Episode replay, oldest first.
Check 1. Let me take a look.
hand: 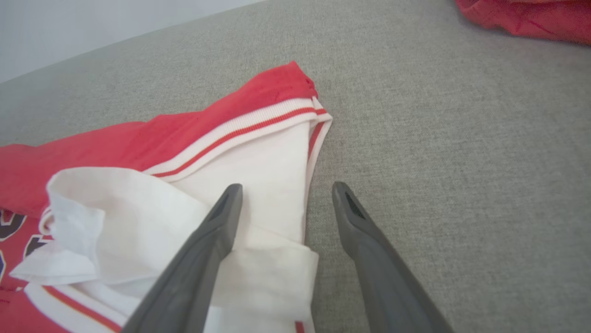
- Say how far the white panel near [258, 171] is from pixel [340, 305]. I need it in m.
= 0.08
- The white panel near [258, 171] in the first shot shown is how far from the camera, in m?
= 0.13
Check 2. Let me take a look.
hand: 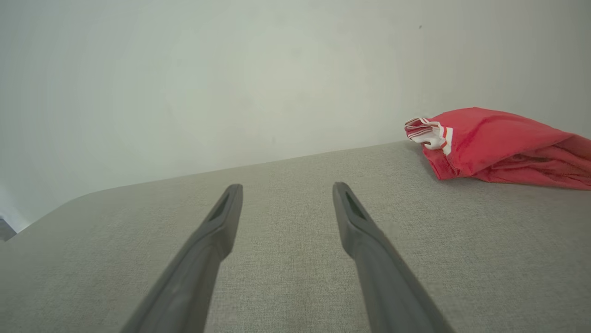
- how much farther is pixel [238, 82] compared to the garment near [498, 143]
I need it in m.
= 0.33
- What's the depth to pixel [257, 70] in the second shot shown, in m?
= 0.57
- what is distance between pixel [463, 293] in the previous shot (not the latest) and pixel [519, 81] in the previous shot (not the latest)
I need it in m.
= 0.14
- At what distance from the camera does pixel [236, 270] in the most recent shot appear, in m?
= 0.22
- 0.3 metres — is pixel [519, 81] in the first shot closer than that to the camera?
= Yes
